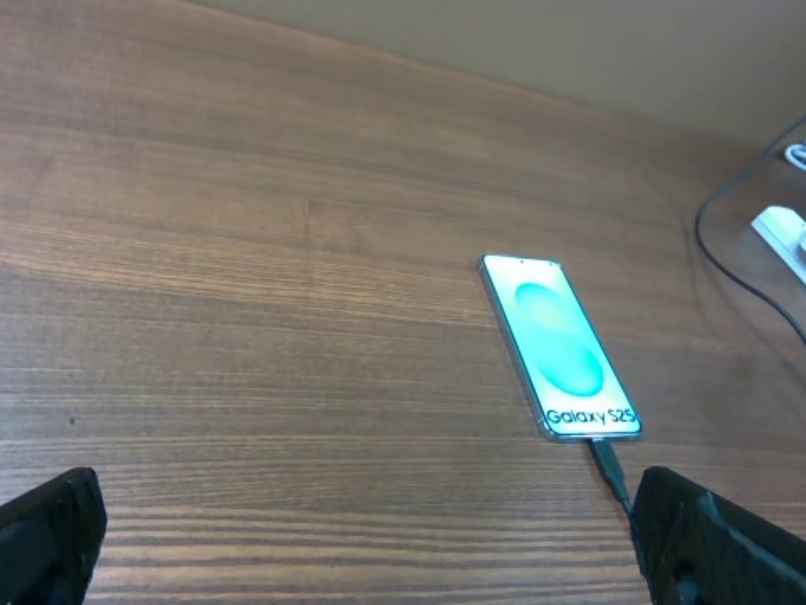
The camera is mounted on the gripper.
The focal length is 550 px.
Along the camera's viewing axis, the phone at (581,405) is 33 centimeters out.
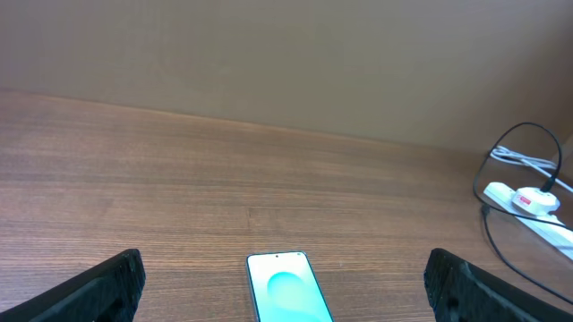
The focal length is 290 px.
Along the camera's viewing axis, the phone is 27 centimeters out.
